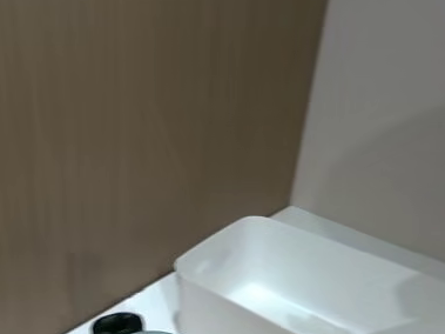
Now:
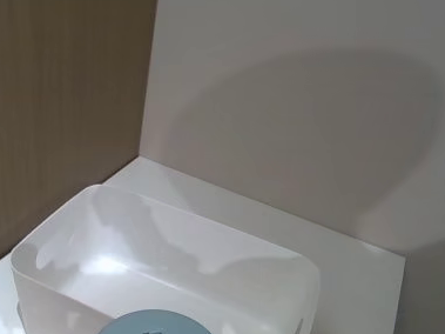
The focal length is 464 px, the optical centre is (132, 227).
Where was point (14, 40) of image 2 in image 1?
[194, 91]
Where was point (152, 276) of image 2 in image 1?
[300, 307]
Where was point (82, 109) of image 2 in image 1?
[242, 154]
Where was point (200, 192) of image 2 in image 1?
[352, 239]
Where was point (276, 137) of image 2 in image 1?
[437, 185]
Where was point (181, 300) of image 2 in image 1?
[329, 331]
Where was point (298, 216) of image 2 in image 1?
out of view
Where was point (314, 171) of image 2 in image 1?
out of view
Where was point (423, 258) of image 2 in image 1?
out of view
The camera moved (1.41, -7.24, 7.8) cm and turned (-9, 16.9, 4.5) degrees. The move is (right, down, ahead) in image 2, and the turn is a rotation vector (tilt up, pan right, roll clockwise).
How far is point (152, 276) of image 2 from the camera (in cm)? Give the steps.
In image 1: (300, 307)
Lens distortion: small
Corrected for the turn = (300, 307) rotated by (9, -16.9, -4.5) degrees = (158, 223)
Shift in y = 223 − 276 = -53 px
Pixels from centre = 223 − 227 = -4 px
Depth = (focal length × move down − pixels from centre × move ahead) ÷ shift = (464 × (-7.24) − (-4) × 7.8) ÷ (-53) = (-3359.36 − (-31.2)) ÷ (-53) = -3328.16 ÷ (-53) = 62.8 cm
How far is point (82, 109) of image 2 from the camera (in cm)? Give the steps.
In image 1: (242, 154)
Lens distortion: small
Corrected for the turn = (242, 154) rotated by (9, -16.9, -4.5) degrees = (95, 76)
Shift in y = 76 − 109 = -33 px
Pixels from centre = 76 − 227 = -151 px
Depth = (focal length × move down − pixels from centre × move ahead) ÷ shift = (464 × (-7.24) − (-151) × 7.8) ÷ (-33) = (-3359.36 − (-1177.8)) ÷ (-33) = -2181.56 ÷ (-33) = 66.1 cm
